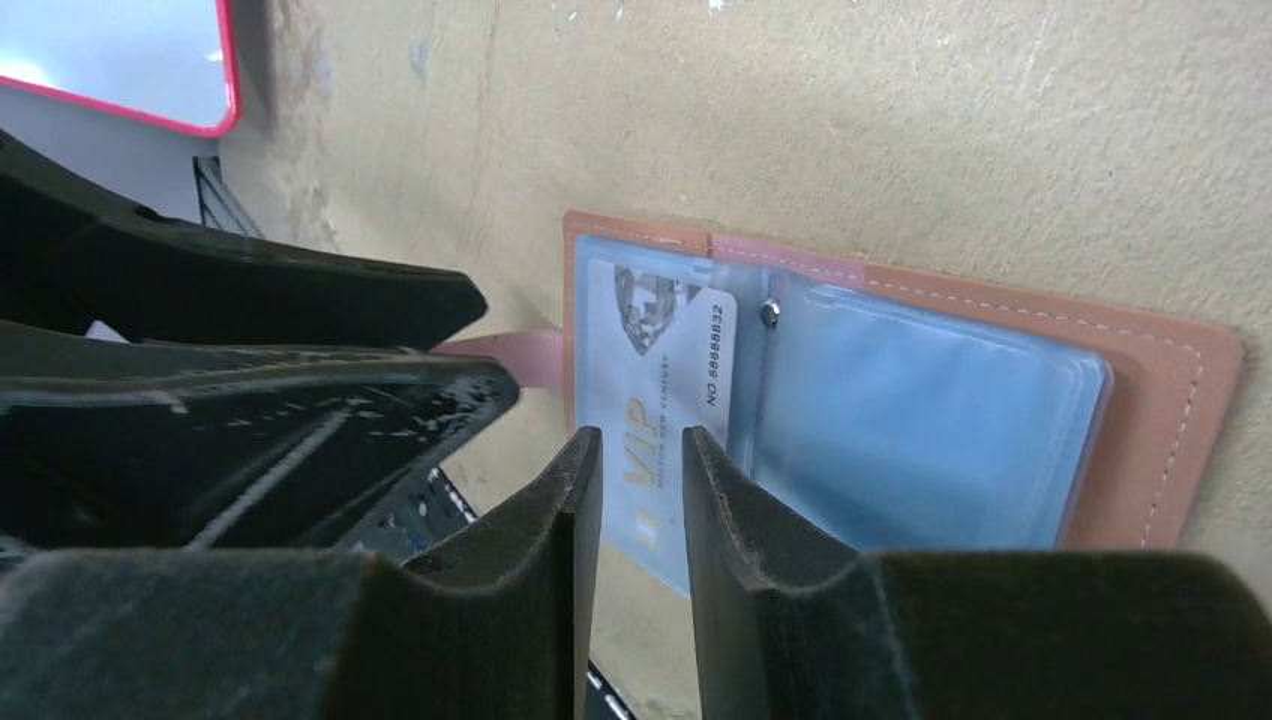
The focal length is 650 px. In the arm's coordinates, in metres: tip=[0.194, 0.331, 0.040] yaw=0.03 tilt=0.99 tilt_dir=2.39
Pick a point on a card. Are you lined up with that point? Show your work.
Card: pixel (668, 360)
Where the gripper would land if lowered vertically: (701, 417)
Gap right in the picture ~ -0.011 m
Gap up in the picture ~ 0.012 m
Picture right, in the arm's axes = (cos(yaw), sin(yaw)) = (cos(0.03), sin(0.03)) = (1.000, 0.030)
Picture up, in the arm's axes = (-sin(yaw), cos(yaw)) = (-0.030, 1.000)
Move = gap right * picture right + gap up * picture up = -0.011 * (1.000, 0.030) + 0.012 * (-0.030, 1.000) = (-0.011, 0.012) m
Goal = tip + move = (0.194, 0.331) + (-0.011, 0.012) = (0.183, 0.343) m
Length of the move = sqrt((-0.011)**2 + 0.012**2) = 0.016 m
Lined up (within 0.02 m)? 0.016 < 0.02, so yes
